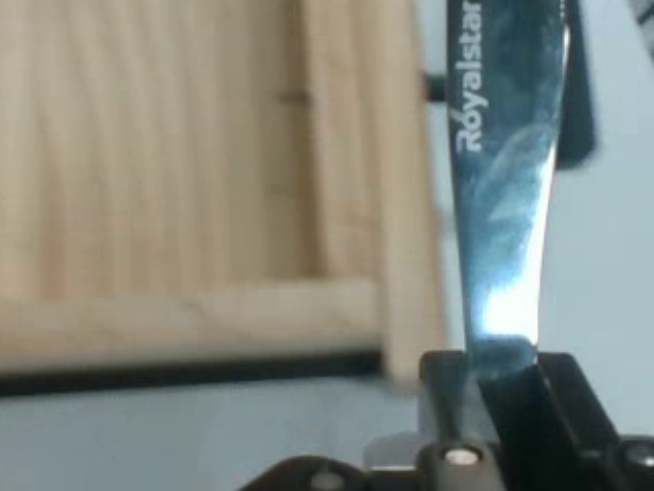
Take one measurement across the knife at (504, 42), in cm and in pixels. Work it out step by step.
True size ≈ 1.7 cm
Opposite edges: (447, 42), (567, 42)
Size in pixels = 567 − 447 = 120 px
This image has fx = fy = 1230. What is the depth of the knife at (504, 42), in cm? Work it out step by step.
Distance from the camera = focal length × true size / size in pixels = 1230 × 1.7 / 120 = 17.4 cm
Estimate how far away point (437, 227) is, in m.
0.329
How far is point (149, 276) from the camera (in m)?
0.434
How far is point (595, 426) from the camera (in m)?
0.152
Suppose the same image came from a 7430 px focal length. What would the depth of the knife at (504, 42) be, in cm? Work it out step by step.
Distance from the camera = focal length × true size / size in pixels = 7430 × 1.7 / 120 = 105.3 cm
